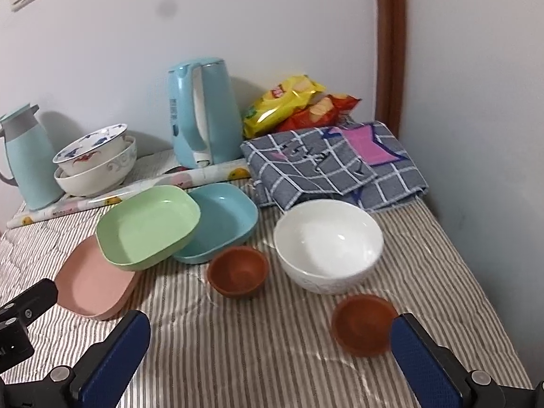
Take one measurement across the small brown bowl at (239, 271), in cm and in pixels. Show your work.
True span ≈ 6.9 cm
Edge pixels: (220, 293), (256, 249)
Span in the image = √((256 − 220)² + (293 − 249)²) = 57 px
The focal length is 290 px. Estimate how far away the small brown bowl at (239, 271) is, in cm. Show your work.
Depth = focal length × true span / span in the image = 290 × 6.9 / 57 = 35.1 cm
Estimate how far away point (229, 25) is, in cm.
49.0
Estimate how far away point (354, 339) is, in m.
0.267
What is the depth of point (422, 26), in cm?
41.8
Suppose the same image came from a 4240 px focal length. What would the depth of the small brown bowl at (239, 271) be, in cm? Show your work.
Depth = focal length × true span / span in the image = 4240 × 6.9 / 57 = 513.3 cm
